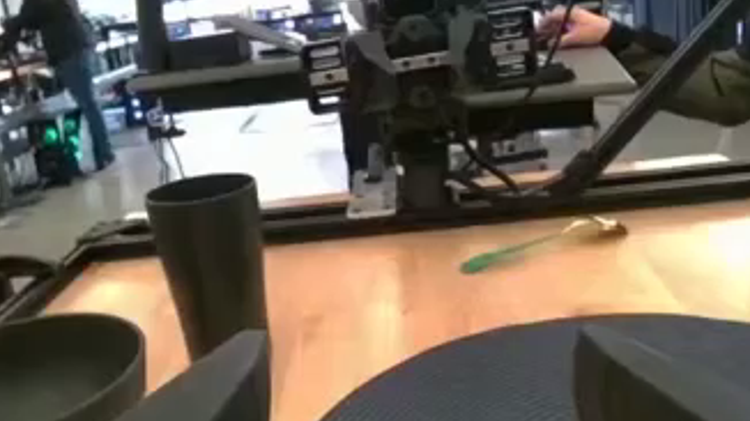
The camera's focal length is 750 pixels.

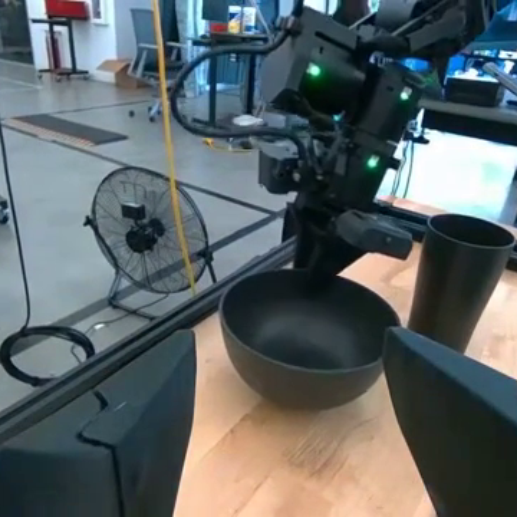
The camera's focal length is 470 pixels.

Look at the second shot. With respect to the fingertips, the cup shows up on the right side of the frame.
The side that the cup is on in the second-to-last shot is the left.
